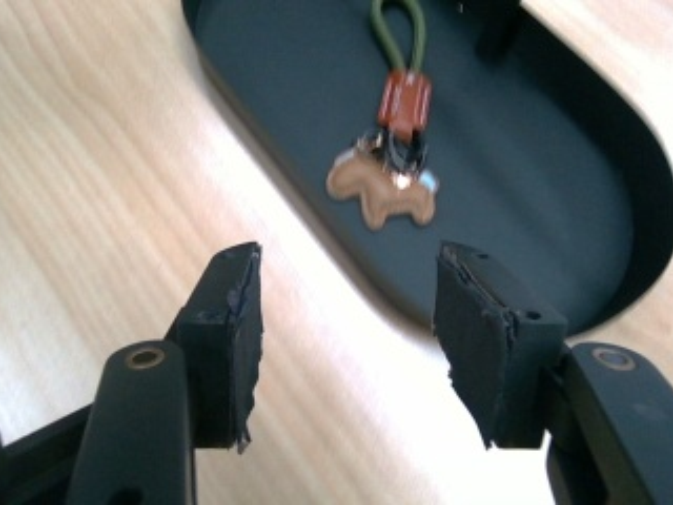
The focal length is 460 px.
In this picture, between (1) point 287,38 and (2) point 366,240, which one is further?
(1) point 287,38

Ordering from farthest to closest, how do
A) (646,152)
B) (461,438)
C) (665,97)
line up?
(665,97), (646,152), (461,438)

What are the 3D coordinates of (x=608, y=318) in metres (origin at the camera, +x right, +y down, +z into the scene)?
(0.119, 0.029, 0.207)

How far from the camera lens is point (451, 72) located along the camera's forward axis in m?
0.265

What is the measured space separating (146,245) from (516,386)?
0.200 meters

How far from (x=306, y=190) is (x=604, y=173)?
158 millimetres

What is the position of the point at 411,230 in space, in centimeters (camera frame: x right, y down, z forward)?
(3.8, -1.1, 23.5)

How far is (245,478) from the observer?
0.651ft

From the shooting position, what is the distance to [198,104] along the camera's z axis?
25.4 centimetres

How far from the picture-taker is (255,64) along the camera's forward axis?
0.263m

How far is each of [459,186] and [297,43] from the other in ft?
0.418

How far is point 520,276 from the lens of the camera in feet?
0.754

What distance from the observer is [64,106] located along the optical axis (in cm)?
25.1

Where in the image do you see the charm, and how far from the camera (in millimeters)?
[383, 192], 239 millimeters

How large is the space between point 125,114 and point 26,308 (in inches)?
4.57

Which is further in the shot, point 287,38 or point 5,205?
point 287,38

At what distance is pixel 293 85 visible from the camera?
260mm

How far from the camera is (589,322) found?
0.722ft
